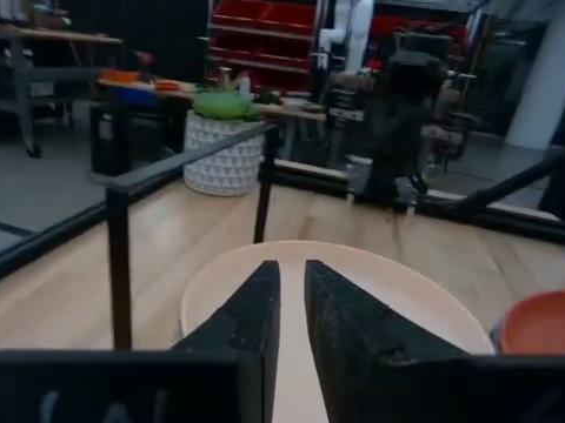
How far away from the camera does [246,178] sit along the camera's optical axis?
0.644 m

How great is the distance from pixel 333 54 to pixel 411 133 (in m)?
2.006

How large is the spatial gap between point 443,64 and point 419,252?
260mm

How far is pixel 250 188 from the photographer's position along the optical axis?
0.668 m

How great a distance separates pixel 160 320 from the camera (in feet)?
1.143

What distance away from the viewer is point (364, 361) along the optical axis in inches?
2.46

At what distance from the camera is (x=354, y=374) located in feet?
0.221

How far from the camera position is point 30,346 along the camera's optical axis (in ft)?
0.944

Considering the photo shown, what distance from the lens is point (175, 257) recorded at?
1.481 ft

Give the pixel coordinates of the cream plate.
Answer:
(392,284)

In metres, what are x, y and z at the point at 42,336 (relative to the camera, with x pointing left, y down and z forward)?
(0.196, 0.103, 0.299)

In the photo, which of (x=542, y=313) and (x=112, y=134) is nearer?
(x=542, y=313)

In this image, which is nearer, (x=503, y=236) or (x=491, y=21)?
(x=503, y=236)

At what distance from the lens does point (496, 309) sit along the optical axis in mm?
461

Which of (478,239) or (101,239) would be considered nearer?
(101,239)

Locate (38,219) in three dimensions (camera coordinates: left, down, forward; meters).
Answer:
(1.406, 0.044, 2.107)

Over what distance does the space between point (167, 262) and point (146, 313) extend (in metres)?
0.092

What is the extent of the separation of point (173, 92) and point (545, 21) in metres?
3.674
